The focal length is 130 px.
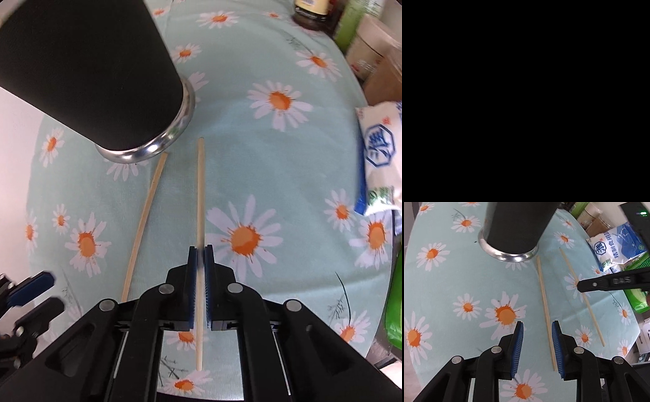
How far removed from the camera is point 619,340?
0.23 m

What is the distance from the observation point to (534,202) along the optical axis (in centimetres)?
12.4

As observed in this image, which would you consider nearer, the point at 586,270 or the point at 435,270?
the point at 435,270

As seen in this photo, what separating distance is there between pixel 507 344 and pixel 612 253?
348mm

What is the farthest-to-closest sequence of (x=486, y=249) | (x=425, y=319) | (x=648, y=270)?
(x=486, y=249) > (x=425, y=319) > (x=648, y=270)

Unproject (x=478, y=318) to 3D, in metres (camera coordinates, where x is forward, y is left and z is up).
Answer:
(0.163, 0.062, -0.021)

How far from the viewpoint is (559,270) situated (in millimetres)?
242

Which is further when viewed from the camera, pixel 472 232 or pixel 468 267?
pixel 472 232

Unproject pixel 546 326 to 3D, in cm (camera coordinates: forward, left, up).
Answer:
(18.9, -2.7, -3.6)

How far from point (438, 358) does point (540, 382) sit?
0.13 meters

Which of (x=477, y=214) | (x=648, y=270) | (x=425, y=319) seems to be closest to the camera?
(x=648, y=270)

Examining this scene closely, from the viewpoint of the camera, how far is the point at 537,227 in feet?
0.56

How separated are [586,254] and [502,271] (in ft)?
0.75

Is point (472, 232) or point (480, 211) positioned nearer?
point (472, 232)

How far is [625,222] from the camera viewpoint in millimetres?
267

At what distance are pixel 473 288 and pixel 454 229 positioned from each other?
5.41 inches

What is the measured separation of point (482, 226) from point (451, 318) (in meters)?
0.19

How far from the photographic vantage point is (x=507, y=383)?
0.465 feet

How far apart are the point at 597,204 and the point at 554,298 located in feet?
1.30

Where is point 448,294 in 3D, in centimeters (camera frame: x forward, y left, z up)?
(15.9, 10.8, 0.8)

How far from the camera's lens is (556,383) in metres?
0.16

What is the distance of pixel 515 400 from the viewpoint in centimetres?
13.5

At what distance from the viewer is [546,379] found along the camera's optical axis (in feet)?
0.52
